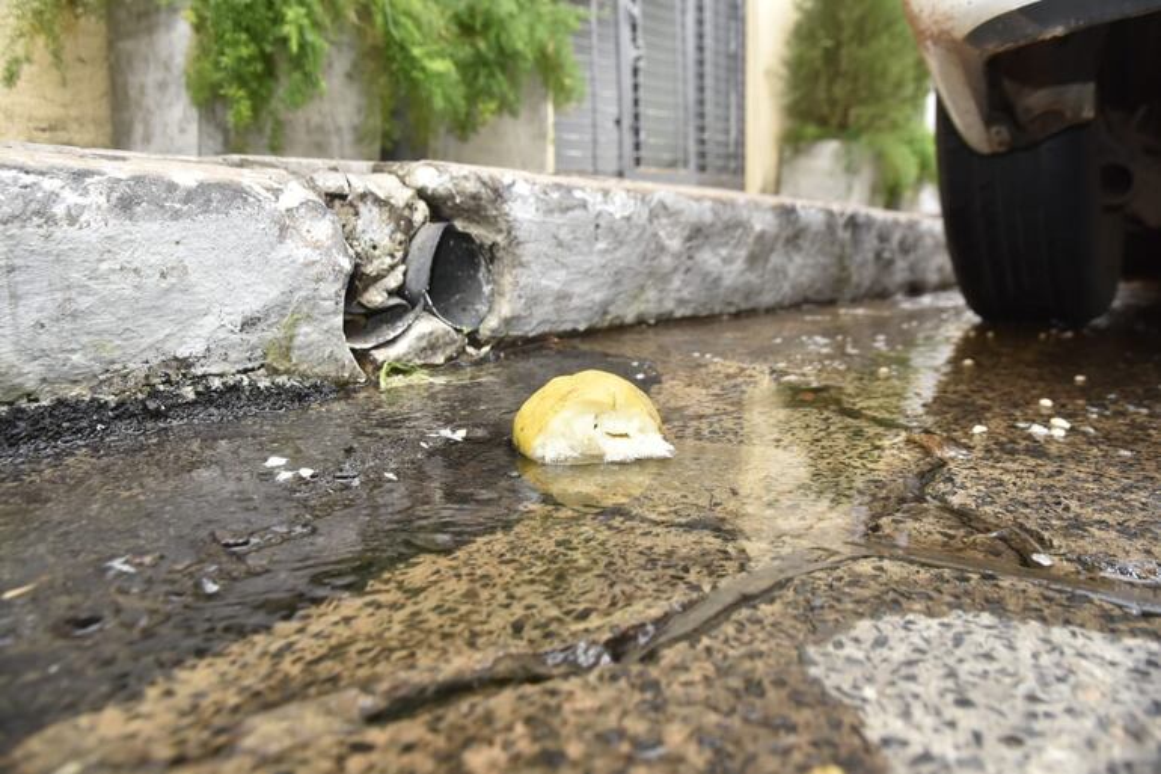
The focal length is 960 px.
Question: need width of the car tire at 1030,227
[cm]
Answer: 18.0 cm

